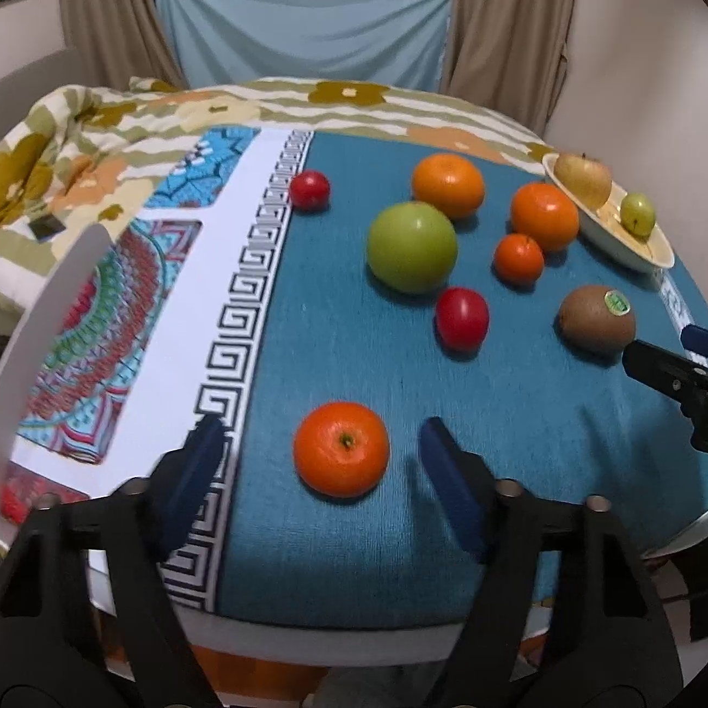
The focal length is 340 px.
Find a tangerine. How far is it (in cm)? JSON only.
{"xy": [342, 441], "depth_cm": 11.7}
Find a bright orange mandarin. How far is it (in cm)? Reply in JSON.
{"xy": [544, 214], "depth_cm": 20.0}
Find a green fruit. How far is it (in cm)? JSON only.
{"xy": [412, 239], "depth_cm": 16.7}
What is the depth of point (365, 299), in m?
0.193
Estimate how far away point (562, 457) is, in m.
0.137
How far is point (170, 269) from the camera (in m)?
0.201
